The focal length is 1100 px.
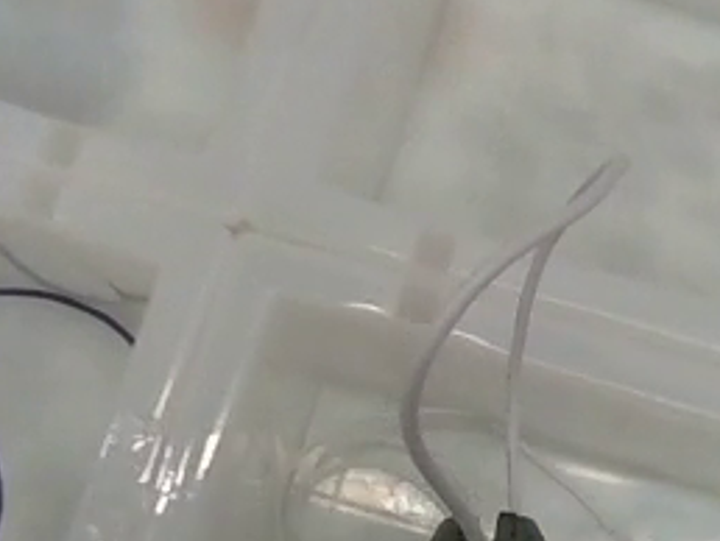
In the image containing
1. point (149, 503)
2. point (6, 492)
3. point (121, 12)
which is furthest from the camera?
point (121, 12)

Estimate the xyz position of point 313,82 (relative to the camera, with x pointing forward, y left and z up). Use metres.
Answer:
(0.212, 0.008, 0.034)

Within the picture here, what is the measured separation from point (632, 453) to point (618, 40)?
11.2 cm

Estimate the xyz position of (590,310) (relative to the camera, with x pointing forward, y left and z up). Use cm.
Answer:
(19.6, -4.2, -0.7)

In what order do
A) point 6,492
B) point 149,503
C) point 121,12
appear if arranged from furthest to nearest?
point 121,12 → point 6,492 → point 149,503

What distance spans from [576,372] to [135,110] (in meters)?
0.150

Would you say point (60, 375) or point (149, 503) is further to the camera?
point (60, 375)

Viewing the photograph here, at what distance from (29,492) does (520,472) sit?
0.386 feet

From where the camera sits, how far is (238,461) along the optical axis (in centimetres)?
19.6

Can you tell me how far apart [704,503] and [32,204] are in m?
0.164

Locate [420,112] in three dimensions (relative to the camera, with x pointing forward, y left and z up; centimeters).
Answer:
(28.8, -1.6, 4.0)

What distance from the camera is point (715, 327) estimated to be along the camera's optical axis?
0.634 ft

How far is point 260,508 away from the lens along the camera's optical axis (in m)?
0.228

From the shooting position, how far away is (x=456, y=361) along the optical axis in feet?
0.680

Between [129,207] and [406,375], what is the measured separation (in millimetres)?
61

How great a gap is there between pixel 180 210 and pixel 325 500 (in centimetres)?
9.1

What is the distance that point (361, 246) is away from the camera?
0.201 m

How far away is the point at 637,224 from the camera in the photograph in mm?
276

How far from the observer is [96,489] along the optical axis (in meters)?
0.192

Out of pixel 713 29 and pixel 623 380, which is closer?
pixel 623 380

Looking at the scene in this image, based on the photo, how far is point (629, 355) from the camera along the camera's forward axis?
193 mm

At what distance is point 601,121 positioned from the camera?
0.284 m

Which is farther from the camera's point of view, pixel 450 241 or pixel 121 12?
pixel 121 12
